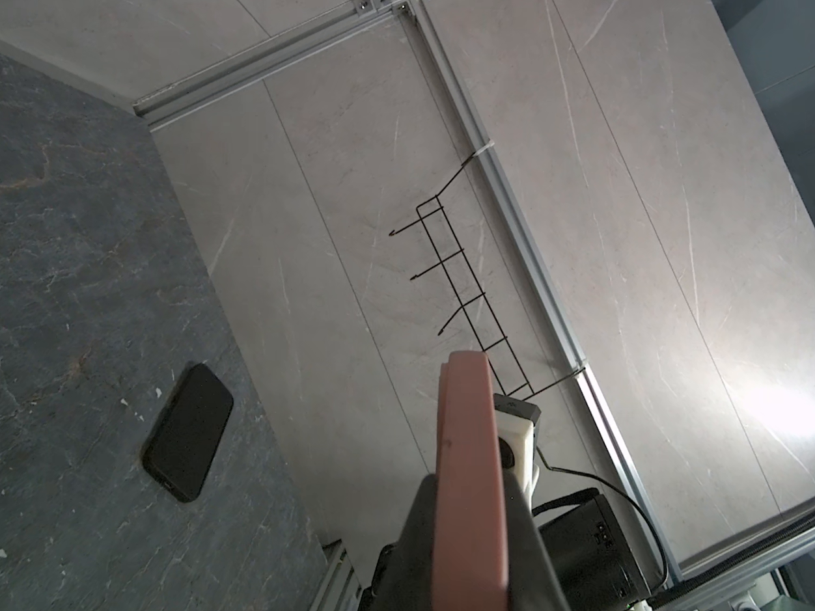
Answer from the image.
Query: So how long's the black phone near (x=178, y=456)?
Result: Around 14.4 centimeters long.
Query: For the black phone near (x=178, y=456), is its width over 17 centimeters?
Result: Nope.
